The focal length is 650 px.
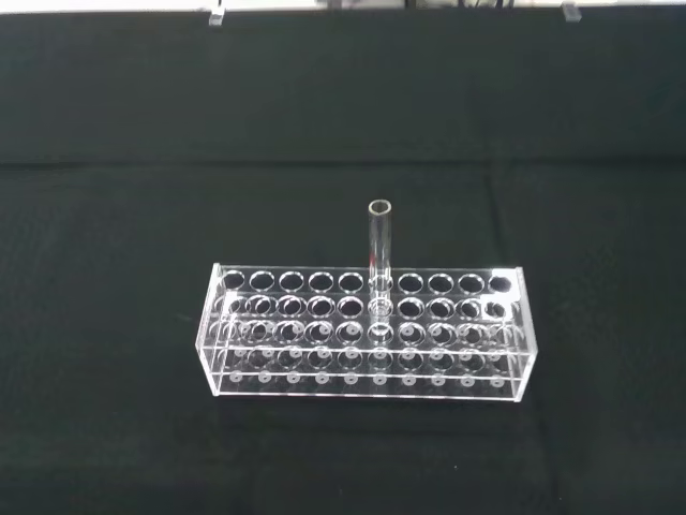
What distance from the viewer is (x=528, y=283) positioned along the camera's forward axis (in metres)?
0.607

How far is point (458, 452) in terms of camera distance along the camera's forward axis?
50.0cm

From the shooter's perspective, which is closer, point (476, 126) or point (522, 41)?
point (476, 126)

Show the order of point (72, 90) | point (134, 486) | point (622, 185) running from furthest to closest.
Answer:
point (72, 90) > point (622, 185) > point (134, 486)

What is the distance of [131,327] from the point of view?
58.3cm

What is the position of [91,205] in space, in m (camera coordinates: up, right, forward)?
(0.055, -0.265, 0.687)

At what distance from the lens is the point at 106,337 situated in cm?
57.7

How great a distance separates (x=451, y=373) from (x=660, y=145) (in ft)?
1.292

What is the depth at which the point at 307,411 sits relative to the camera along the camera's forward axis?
0.525 meters

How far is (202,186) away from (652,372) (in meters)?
0.469

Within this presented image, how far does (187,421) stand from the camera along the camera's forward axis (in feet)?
1.713

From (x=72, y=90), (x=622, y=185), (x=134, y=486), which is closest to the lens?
(x=134, y=486)

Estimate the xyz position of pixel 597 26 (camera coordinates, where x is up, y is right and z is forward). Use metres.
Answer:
(0.316, 0.342, 0.899)

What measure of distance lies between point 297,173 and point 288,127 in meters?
0.082

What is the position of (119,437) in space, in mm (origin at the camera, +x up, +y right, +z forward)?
(-139, -176, 515)

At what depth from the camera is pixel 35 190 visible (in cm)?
70.4

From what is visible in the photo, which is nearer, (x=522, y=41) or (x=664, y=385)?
(x=664, y=385)

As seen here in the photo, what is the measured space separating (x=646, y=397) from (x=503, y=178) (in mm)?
272

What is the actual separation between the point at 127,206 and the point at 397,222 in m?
0.281

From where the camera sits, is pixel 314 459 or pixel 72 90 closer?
pixel 314 459

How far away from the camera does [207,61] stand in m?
0.862

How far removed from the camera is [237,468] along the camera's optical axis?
49.5 cm

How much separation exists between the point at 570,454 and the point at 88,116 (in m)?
0.642
